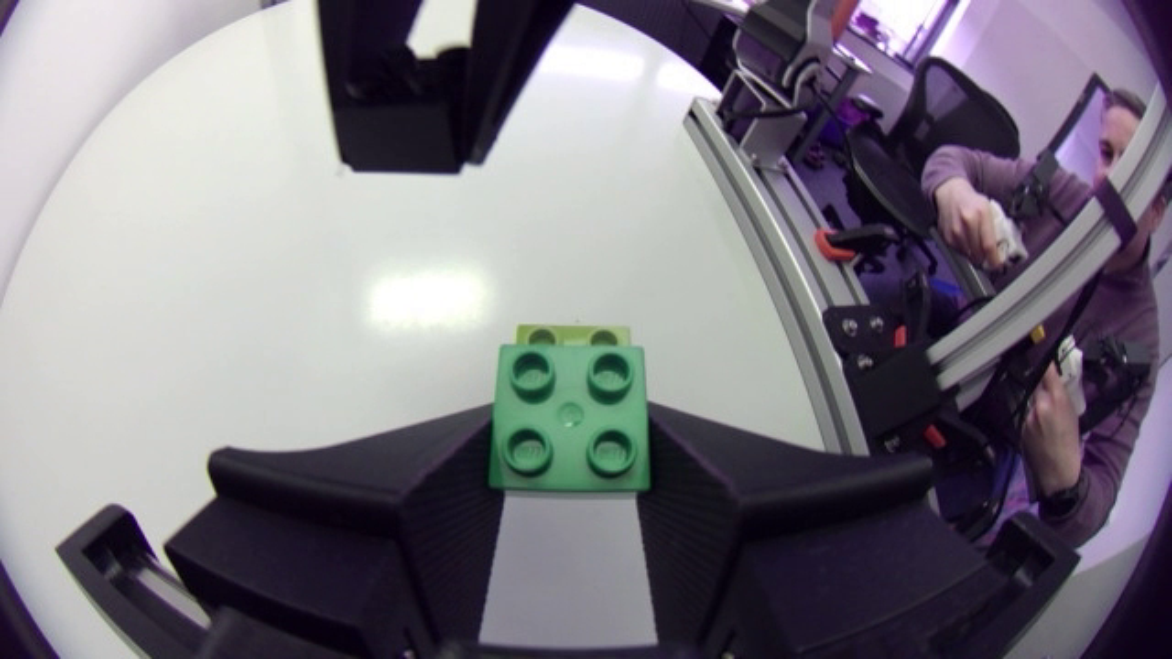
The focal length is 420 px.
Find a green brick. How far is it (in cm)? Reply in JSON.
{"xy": [572, 387], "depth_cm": 8.8}
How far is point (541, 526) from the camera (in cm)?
18.8
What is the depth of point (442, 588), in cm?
4.9
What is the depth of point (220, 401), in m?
0.177
